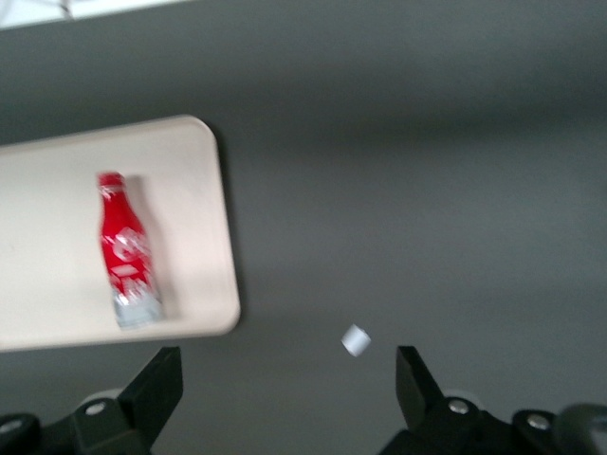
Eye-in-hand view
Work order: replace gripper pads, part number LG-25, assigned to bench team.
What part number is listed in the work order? LG-25
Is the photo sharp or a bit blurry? A bit blurry
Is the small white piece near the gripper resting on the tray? No, it is on the dark surface outside the tray.
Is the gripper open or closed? Open
Tell me how far into the scene the tray @ (58,190) sits, measured from the camera. Use a full sentence. Measured from the camera, the tray @ (58,190) is 47.7 cm away.
Compute the depth of pixel (199,42) in camera coordinates. Use a full sentence. By my estimate, pixel (199,42) is 44.5 cm from the camera.
